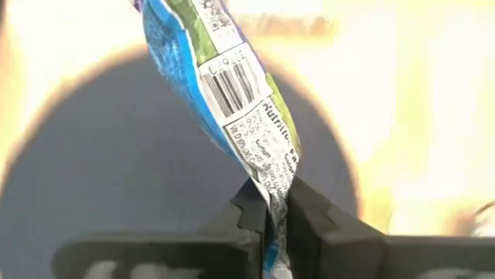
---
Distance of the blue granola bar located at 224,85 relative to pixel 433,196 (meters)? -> 0.296
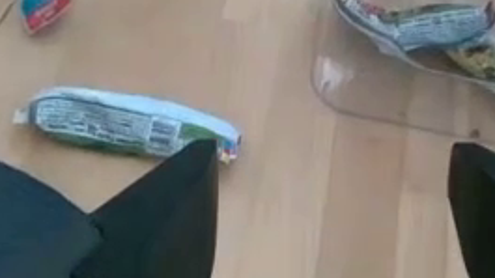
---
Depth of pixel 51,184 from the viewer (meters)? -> 0.370
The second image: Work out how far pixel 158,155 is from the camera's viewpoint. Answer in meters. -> 0.377
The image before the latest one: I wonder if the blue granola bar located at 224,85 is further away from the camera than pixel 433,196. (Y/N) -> N
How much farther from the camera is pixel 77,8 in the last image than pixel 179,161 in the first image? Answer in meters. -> 0.159
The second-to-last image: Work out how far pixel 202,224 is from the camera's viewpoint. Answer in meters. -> 0.260
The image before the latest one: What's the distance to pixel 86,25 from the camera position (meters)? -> 0.293
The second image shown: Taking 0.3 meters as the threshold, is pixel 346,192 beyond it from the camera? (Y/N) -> Y
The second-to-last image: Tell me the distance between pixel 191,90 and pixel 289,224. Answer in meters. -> 0.051
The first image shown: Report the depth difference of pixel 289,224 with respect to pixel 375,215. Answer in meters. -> -0.190
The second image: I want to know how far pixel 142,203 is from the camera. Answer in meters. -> 0.083
